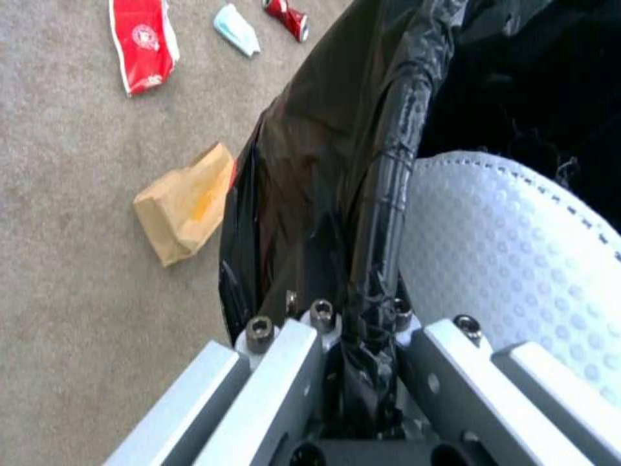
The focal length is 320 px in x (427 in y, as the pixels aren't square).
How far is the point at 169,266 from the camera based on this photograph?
47.1 cm

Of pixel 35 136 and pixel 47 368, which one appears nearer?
pixel 47 368

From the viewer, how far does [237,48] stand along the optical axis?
28.07 inches

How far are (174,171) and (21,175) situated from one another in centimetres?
18.6

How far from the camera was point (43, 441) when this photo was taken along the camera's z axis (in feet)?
1.105

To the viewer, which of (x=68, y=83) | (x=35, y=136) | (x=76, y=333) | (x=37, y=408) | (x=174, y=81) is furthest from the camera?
(x=174, y=81)

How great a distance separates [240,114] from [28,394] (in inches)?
18.55

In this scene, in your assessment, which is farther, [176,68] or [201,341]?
[176,68]

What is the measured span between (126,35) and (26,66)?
0.145 m

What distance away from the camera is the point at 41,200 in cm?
40.8

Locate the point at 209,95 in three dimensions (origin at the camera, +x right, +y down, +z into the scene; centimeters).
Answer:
(-19.8, -20.2, 62.4)

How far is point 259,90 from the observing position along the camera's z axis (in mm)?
713

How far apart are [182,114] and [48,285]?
0.967ft

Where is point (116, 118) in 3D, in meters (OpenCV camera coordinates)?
(-0.307, -0.135, 0.500)

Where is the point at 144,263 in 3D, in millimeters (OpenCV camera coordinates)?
(-237, 34, 452)

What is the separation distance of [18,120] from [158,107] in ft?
0.615

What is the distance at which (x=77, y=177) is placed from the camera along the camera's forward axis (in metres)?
0.440

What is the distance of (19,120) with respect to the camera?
0.425 meters

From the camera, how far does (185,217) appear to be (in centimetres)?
43.4

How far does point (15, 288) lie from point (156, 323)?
15.5cm

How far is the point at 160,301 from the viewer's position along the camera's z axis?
0.448m

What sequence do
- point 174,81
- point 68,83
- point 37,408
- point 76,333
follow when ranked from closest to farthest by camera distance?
1. point 37,408
2. point 76,333
3. point 68,83
4. point 174,81
